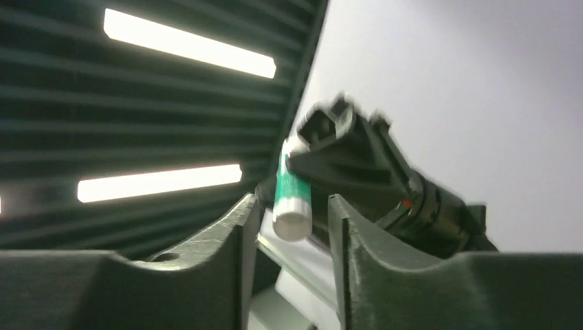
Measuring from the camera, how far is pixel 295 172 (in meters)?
0.168

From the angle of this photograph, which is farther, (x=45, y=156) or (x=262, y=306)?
(x=262, y=306)

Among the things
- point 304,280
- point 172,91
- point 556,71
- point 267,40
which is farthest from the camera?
point 267,40

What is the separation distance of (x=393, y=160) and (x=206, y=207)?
2505 millimetres

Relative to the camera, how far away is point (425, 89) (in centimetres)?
68.4

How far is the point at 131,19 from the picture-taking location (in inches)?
64.94

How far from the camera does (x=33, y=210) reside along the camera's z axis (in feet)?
5.414

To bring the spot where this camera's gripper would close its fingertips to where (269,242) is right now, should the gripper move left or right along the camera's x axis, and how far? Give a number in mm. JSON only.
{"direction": "left", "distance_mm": 93}

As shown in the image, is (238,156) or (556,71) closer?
(556,71)

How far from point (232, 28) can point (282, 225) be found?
230.7cm

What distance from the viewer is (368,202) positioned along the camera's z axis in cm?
19.1

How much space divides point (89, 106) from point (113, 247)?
100.9 cm

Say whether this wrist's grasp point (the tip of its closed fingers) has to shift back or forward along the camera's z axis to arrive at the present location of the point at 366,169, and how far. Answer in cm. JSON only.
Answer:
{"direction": "forward", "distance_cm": 5.3}

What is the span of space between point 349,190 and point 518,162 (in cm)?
58.6

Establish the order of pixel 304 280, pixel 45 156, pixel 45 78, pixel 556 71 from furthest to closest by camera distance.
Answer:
pixel 45 156 > pixel 45 78 > pixel 304 280 > pixel 556 71

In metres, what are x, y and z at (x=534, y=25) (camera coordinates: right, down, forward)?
(0.446, -0.271, 0.554)

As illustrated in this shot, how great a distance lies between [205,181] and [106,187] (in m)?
0.700

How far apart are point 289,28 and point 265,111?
0.724 metres

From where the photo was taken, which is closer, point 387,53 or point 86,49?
point 387,53

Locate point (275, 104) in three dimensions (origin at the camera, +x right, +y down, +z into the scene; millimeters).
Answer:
(-193, -576, 2653)

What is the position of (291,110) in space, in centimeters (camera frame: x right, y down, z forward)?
(-5.6, -54.9, 279.7)

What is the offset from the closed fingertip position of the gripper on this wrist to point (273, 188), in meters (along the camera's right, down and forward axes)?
(-0.012, -0.014, 0.035)

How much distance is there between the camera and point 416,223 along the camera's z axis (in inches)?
9.87

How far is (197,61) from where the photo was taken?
1959mm

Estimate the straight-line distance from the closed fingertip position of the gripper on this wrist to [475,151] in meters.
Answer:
0.627

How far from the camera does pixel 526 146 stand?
1.914 feet

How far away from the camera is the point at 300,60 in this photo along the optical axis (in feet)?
8.939
